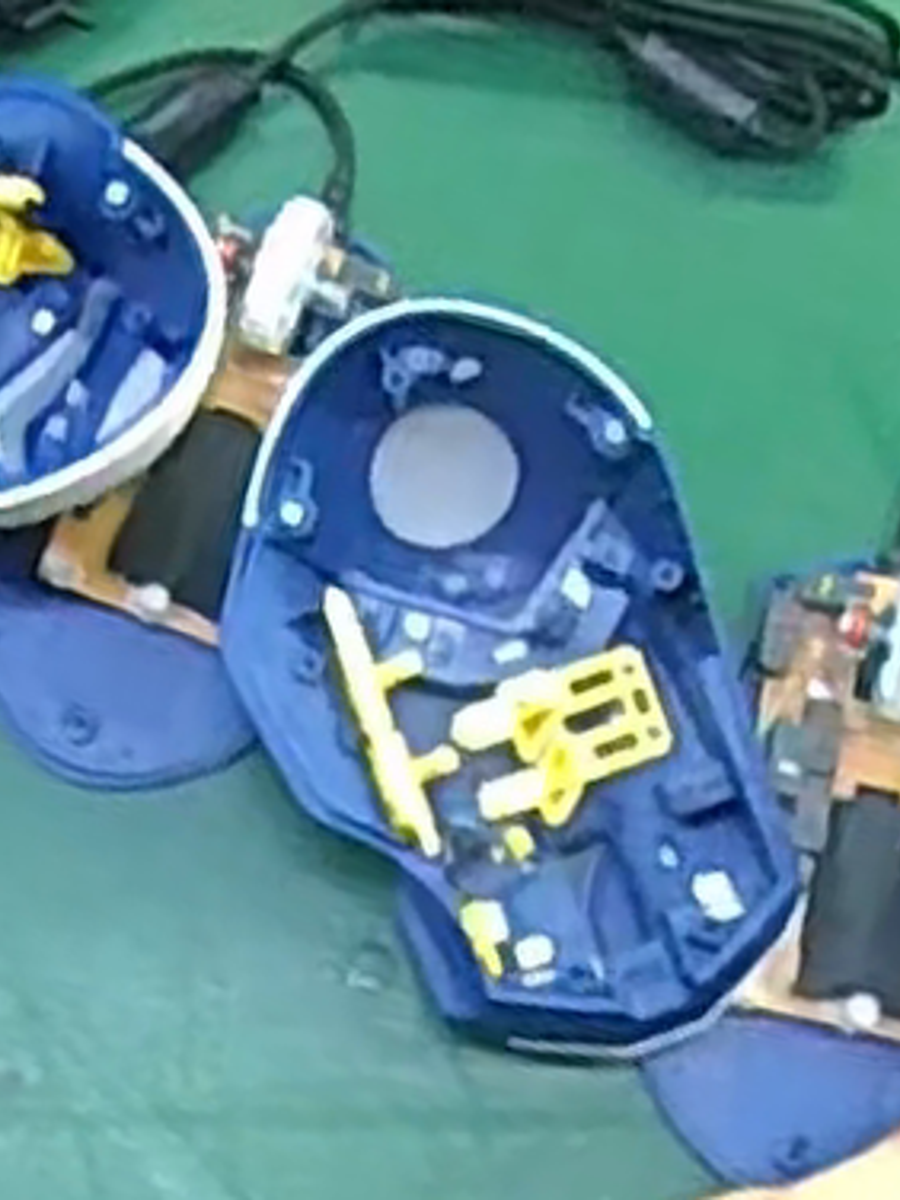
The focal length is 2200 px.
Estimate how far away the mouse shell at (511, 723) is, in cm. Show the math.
Opposite edges: (372, 308), (621, 1058)
True size ≈ 13.1 cm
Size in the image = √((621 − 372)² + (1058 − 308)²) = 790 px
Distance = focal length × true size ÷ size in the image = 2200 × 13.1 ÷ 790 = 36.5 cm
